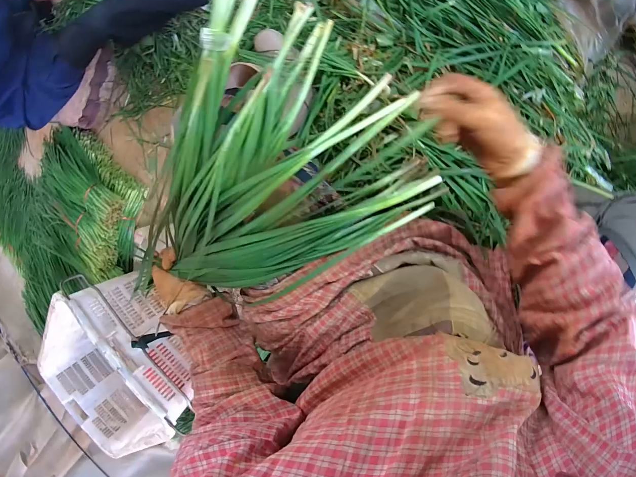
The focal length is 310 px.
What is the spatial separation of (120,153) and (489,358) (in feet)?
3.32

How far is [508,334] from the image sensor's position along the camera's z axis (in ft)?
1.04

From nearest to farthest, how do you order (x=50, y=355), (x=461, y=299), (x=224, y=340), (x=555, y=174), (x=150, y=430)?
1. (x=555, y=174)
2. (x=461, y=299)
3. (x=224, y=340)
4. (x=50, y=355)
5. (x=150, y=430)

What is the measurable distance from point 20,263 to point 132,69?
1095mm

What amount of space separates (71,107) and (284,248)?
29.97 inches

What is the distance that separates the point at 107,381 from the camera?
98.4 centimetres

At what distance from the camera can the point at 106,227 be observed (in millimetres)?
711

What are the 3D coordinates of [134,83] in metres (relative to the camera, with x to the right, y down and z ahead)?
(-0.524, -0.442, 0.696)

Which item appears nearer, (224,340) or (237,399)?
(237,399)

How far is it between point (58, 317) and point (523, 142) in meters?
0.99

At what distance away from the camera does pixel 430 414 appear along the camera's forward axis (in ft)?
0.59

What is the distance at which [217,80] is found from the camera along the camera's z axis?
0.21 metres

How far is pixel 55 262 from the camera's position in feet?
2.79

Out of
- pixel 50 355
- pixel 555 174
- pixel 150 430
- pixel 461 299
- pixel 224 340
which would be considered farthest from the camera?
pixel 150 430

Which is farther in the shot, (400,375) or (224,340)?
(224,340)

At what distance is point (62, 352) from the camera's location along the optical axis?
29.82 inches

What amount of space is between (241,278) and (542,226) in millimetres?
315

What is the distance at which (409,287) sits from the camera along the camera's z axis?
1.083 feet

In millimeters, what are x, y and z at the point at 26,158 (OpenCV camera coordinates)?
(-1285, -342, 883)

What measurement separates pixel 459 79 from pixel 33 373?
1.68 meters

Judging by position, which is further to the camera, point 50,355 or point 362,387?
point 50,355

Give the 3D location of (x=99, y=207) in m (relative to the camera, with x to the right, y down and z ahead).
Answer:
(-0.575, -0.076, 0.670)

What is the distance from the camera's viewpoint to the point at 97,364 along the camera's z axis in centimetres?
93.2
